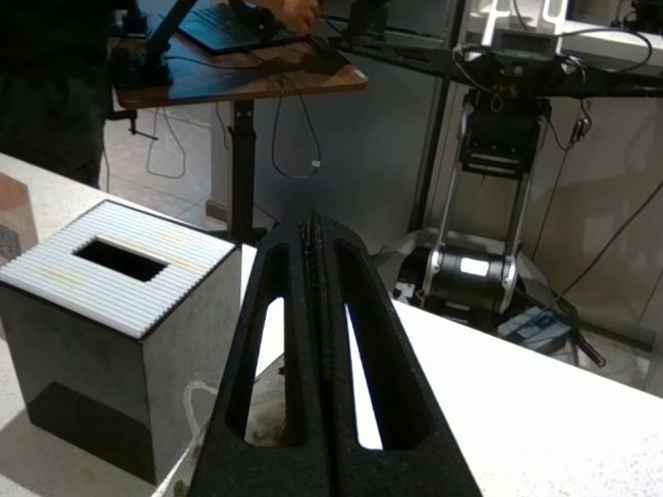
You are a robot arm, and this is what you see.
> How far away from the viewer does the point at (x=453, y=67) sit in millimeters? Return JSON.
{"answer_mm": 1375}
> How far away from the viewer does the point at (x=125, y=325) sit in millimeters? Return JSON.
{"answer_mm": 417}
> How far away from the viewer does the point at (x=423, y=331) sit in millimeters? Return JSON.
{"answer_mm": 679}
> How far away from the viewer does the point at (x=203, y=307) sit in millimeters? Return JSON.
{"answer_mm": 479}
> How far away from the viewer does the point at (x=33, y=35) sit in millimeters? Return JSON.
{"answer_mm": 1083}
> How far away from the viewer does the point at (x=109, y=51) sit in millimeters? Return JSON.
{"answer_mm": 1277}
